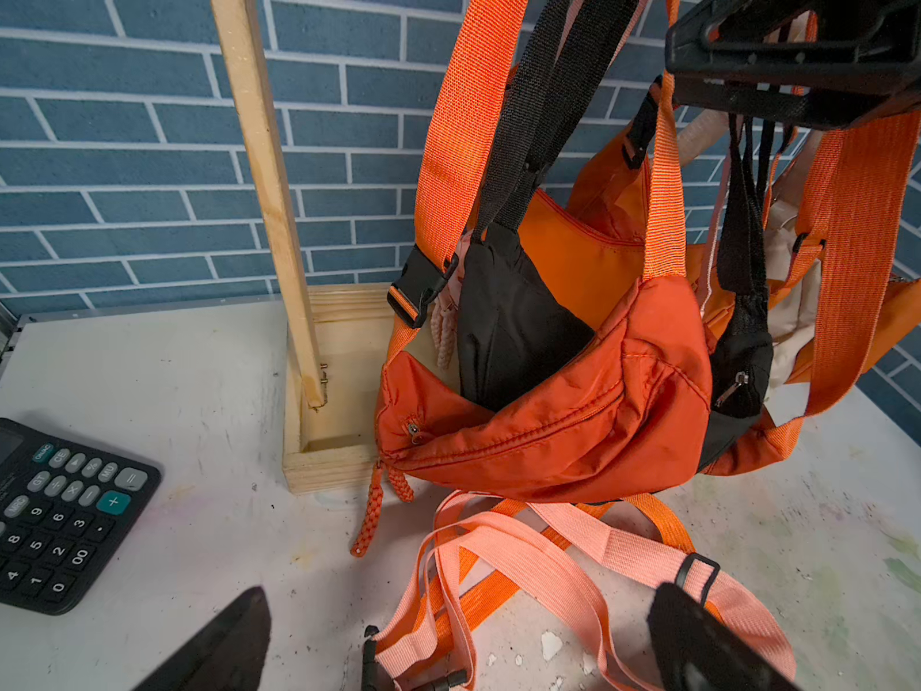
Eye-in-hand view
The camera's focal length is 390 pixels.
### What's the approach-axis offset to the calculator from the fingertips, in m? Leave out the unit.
0.178

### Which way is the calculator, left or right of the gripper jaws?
left

